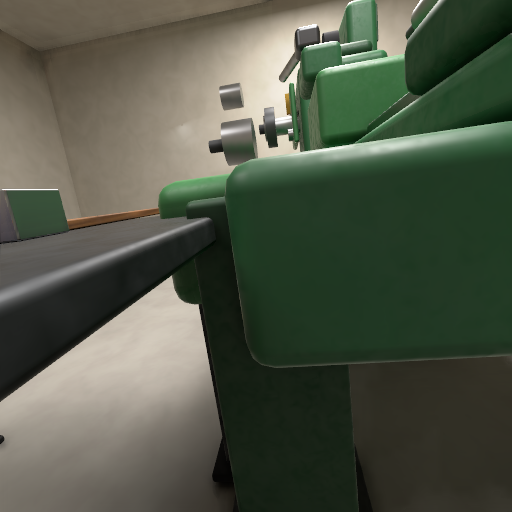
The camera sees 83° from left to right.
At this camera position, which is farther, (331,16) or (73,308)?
(331,16)

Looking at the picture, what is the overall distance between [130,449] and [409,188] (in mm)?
1236

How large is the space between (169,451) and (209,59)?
622.2 centimetres

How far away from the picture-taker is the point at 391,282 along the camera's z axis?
41.1cm

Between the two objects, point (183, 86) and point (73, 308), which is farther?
point (183, 86)

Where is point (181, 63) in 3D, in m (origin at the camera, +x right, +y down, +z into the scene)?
(-1.416, -3.658, 5.467)

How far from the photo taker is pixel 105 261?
20.3 centimetres

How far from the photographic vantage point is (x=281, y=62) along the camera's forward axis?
5.29 meters

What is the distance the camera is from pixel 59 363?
1.75 metres

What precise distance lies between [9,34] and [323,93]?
6684 millimetres

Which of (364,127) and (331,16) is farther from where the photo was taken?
(331,16)

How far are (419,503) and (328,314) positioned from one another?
2.395ft

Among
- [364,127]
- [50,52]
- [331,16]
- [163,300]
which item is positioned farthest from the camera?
[50,52]

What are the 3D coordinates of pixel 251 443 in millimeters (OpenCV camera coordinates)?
(-9, 380, 583)

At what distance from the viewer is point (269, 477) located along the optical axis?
1.958ft

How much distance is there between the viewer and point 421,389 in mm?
1159

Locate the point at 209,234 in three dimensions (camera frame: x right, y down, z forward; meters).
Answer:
(-0.074, -0.034, 0.459)

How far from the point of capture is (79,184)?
620.8 cm

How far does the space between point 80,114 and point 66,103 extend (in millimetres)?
348

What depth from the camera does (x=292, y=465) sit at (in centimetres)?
58.4

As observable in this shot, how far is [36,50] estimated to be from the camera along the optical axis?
5.62 m

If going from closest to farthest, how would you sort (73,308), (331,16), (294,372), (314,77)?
(73,308) < (294,372) < (314,77) < (331,16)

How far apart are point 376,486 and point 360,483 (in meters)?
0.08
